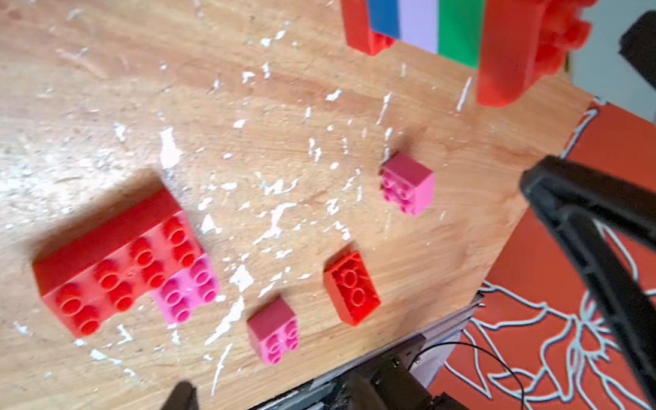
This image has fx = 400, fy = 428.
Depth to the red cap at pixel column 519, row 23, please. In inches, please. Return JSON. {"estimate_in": 5.5}
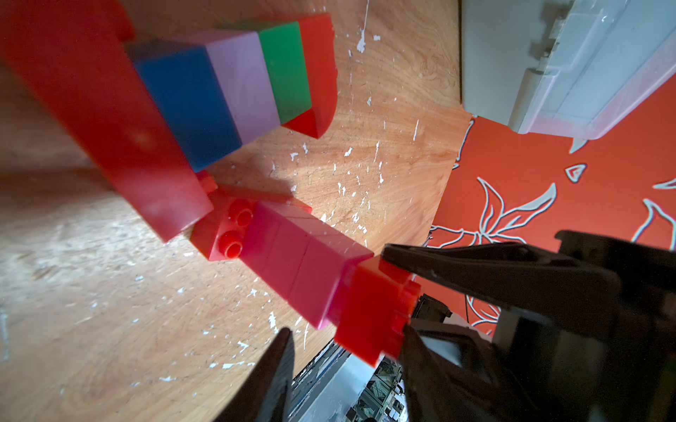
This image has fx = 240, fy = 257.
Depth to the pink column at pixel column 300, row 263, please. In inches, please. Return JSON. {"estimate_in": 4.0}
